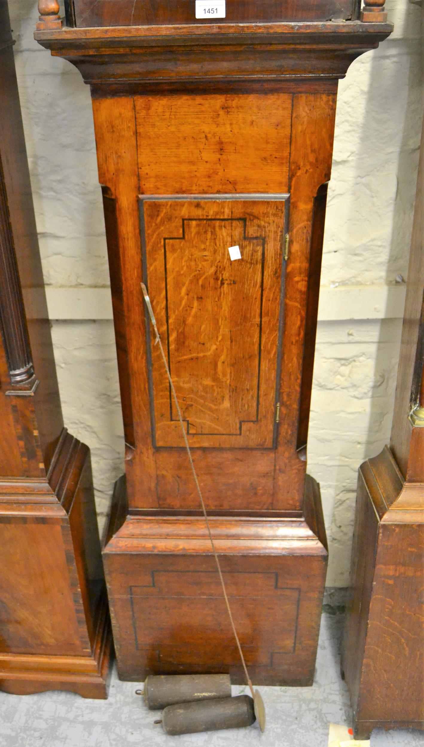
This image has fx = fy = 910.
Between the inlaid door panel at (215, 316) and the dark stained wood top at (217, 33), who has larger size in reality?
the dark stained wood top
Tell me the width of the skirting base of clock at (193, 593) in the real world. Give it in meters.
0.51 m
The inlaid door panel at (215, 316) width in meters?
0.26 m
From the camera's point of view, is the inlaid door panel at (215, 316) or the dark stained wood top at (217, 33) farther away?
the inlaid door panel
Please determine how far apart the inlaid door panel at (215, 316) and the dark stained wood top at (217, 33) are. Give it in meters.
0.56 m
